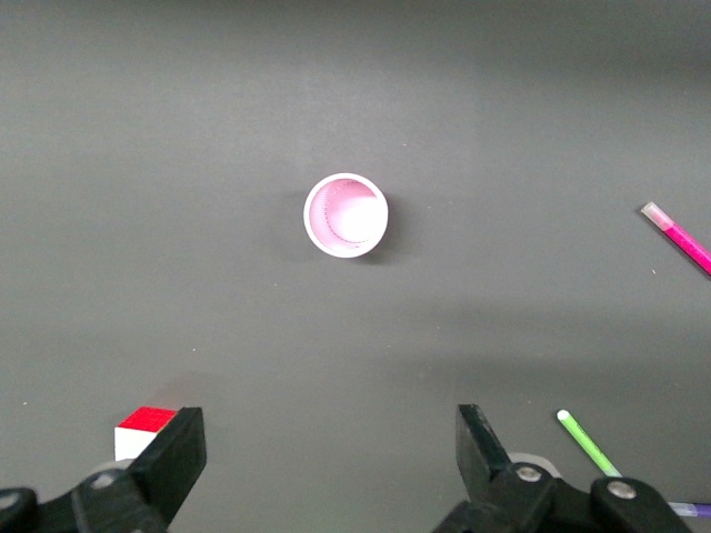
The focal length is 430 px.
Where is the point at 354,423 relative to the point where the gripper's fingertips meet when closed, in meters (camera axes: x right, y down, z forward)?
(0.005, 0.153, 0.442)

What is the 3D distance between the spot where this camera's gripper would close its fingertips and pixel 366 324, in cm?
41.7

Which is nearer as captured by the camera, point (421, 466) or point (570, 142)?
point (570, 142)

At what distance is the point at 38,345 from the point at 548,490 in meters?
0.758

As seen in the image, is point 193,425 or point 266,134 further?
point 266,134

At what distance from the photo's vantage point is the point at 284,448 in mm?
624

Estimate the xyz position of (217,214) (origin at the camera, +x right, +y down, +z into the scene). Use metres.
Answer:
(-0.191, -0.076, 0.578)

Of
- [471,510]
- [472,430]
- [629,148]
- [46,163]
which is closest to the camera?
[471,510]

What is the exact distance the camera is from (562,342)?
21.91 inches

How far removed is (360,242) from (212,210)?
0.205m

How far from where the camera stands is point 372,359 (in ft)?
1.928

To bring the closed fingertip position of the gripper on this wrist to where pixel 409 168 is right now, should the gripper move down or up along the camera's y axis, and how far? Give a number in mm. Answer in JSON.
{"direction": "up", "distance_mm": 192}

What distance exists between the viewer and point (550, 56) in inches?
19.79

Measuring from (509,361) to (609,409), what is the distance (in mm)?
146

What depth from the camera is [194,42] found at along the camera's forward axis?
54.4 centimetres

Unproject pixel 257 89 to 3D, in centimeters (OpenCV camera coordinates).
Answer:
(-13.0, -23.2, 54.5)

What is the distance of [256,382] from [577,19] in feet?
2.011

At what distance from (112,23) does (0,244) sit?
0.353 metres

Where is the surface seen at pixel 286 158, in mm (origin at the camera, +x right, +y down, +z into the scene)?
(-94, -146, 556)

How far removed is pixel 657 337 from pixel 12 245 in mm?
892

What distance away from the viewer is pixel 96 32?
55.5cm

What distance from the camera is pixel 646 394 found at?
0.556 metres

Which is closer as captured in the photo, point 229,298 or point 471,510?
point 471,510

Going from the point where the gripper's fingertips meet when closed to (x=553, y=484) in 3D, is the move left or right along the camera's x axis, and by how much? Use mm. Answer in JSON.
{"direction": "right", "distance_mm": 57}

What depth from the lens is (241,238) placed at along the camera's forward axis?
1.902 ft

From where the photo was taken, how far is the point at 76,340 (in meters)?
0.632

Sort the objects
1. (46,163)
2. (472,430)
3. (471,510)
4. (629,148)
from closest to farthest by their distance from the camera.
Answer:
1. (471,510)
2. (472,430)
3. (629,148)
4. (46,163)
